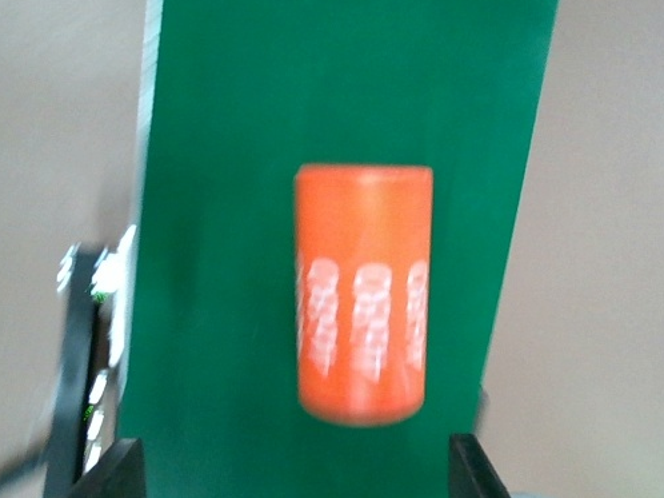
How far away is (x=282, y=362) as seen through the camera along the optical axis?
0.663ft

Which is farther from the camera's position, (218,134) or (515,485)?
(515,485)

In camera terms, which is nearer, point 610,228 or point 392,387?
point 392,387

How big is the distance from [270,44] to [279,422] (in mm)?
143

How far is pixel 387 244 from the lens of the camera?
0.171 metres

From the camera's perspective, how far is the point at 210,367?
196 mm

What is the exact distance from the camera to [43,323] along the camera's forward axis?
0.795ft

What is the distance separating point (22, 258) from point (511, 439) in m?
0.295

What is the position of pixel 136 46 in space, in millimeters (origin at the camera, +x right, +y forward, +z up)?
(-88, 231, 91)

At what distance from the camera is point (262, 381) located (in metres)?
0.202

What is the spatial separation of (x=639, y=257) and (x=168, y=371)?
0.290m

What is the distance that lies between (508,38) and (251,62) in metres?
0.099

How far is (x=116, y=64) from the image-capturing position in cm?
23.1

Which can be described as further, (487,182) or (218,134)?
(487,182)

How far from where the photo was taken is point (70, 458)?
0.648 ft

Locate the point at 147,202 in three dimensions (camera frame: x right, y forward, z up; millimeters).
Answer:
(-64, 179, 16)

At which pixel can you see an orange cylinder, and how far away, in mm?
(362, 294), 173 mm

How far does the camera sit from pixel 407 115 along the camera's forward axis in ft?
0.641
